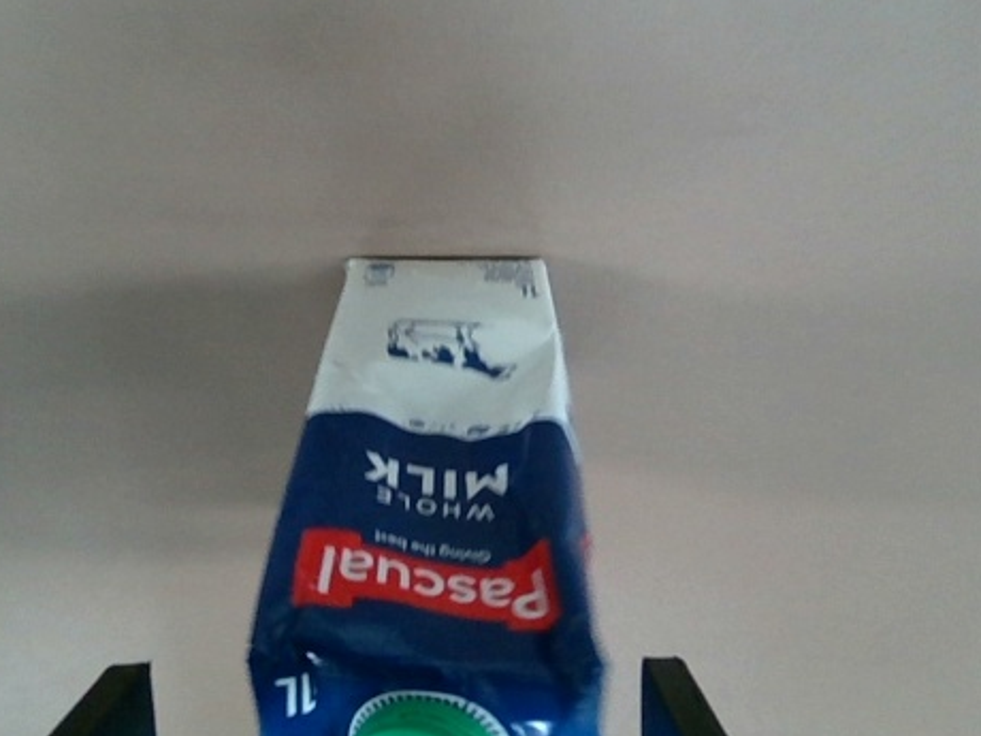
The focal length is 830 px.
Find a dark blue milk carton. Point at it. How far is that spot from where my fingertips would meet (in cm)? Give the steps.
Where the fingertips would meet: at (398, 673), depth: about 16.4 cm
Dark blue milk carton: at (427, 668), depth: about 16.1 cm
Forward = object depth - fingertip depth = 16.1 - 16.4 = -0.3 cm
Right of the fingertips: about 0.6 cm
Down from the fingertips: about -0.2 cm
Straight-line distance = sqrt(forward^2 + right^2 + down^2) = sqrt((-0.3)^2 + 0.6^2 + (-0.2)^2) = 0.7 cm
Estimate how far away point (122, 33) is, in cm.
27.4
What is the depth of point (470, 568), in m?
0.182
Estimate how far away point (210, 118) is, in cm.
28.7
